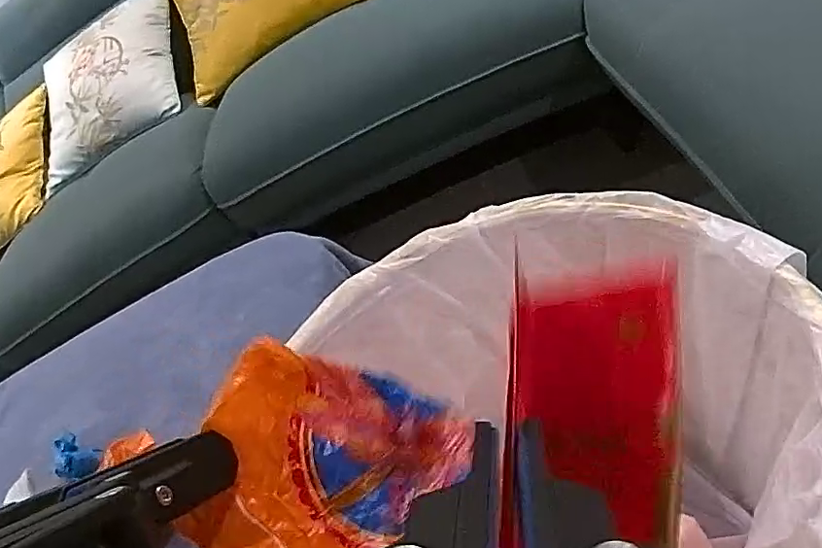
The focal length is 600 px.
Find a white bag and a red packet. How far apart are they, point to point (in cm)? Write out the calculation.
White bag: pixel (780, 404), depth ≈ 23.5 cm
Red packet: pixel (592, 365), depth ≈ 13.8 cm
Offset across the image ≈ 10.3 cm
Depth offset = 23.5 − 13.8 = 9.7 cm
Total distance = √(offset across the image² + depth offset²) = √(10.3² + 9.7²) = 14.1 cm
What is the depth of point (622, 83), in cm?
76.9
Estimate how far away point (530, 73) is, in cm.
92.1
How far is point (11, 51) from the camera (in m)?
1.167
